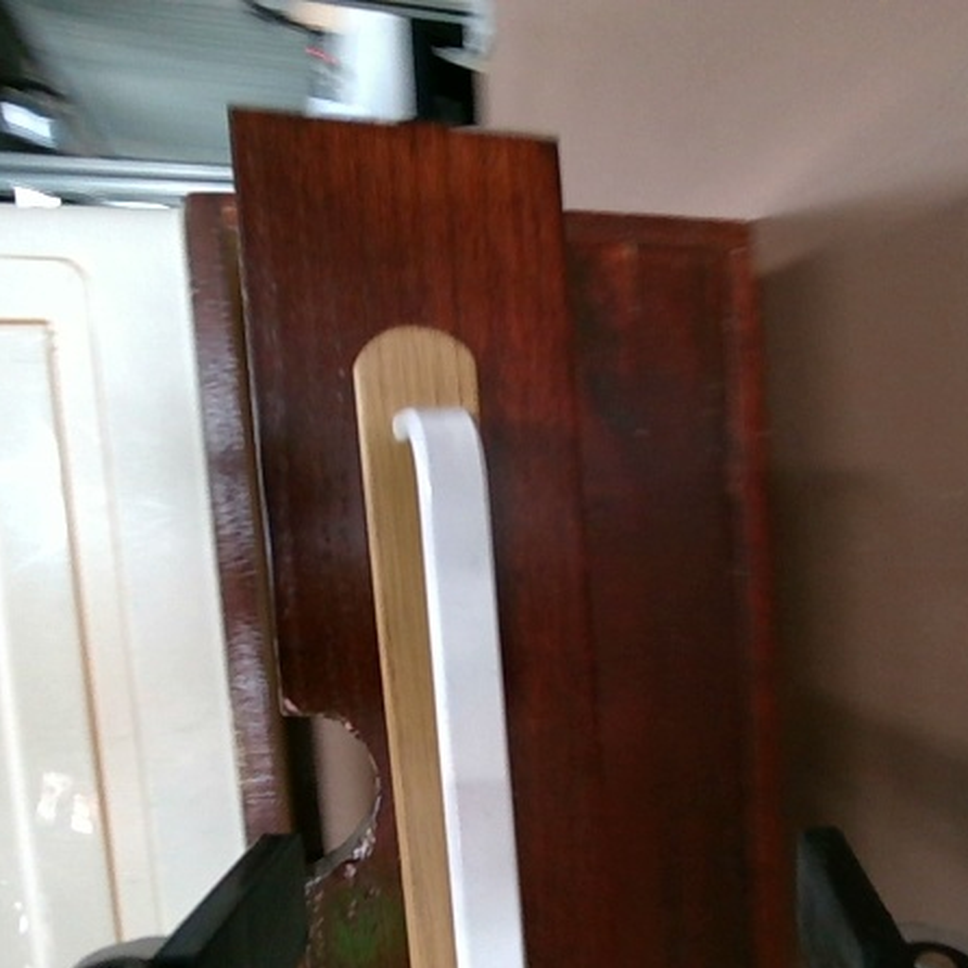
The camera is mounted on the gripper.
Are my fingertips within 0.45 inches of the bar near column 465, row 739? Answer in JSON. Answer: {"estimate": false}
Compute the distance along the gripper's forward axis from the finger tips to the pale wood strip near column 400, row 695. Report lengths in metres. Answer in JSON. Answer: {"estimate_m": 0.04}
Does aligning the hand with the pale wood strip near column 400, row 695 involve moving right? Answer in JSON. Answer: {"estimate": false}
